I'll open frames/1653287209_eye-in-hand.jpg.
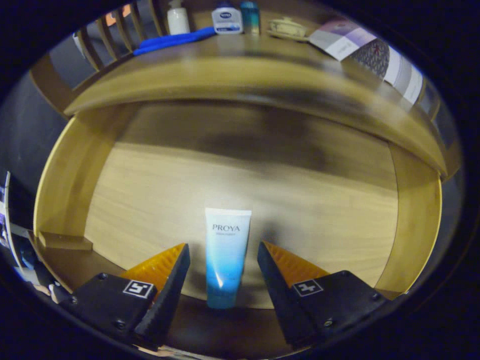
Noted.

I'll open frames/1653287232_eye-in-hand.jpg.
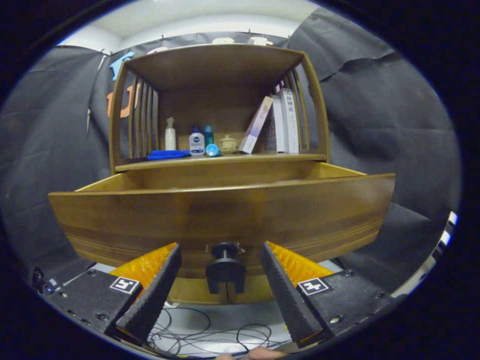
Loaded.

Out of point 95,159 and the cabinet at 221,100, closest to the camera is the cabinet at 221,100.
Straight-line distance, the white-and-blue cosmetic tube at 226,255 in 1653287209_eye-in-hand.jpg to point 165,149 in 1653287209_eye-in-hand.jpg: 175 mm.
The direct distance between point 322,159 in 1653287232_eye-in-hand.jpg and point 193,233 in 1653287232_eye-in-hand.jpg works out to 363 mm.
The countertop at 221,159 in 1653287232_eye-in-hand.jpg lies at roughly 342 mm from the camera.
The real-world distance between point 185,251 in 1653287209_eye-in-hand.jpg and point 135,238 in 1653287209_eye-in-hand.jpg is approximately 83 mm.
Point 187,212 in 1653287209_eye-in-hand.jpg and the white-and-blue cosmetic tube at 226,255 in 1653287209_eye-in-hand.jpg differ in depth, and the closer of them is the white-and-blue cosmetic tube at 226,255 in 1653287209_eye-in-hand.jpg.
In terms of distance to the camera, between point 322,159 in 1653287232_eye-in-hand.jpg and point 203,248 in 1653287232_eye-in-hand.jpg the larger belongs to point 322,159 in 1653287232_eye-in-hand.jpg.
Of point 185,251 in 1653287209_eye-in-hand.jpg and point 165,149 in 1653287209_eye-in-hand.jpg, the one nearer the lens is point 185,251 in 1653287209_eye-in-hand.jpg.
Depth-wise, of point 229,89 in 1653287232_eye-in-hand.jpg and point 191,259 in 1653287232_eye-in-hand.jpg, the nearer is point 191,259 in 1653287232_eye-in-hand.jpg.
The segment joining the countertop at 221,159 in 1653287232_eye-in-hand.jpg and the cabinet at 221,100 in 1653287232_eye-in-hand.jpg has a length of 467 mm.
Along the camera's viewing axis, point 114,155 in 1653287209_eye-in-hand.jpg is 198 mm out.
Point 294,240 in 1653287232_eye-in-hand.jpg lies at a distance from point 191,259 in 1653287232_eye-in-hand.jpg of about 116 mm.
